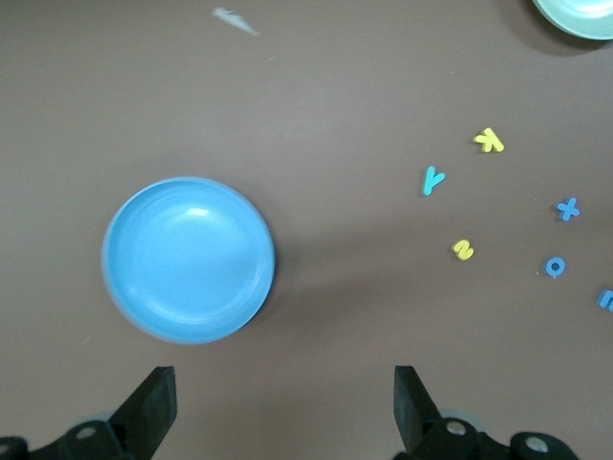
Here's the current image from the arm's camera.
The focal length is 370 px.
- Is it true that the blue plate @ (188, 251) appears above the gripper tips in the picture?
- yes
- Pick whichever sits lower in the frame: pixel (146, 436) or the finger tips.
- pixel (146, 436)
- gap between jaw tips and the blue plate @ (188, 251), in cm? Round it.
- 32 cm
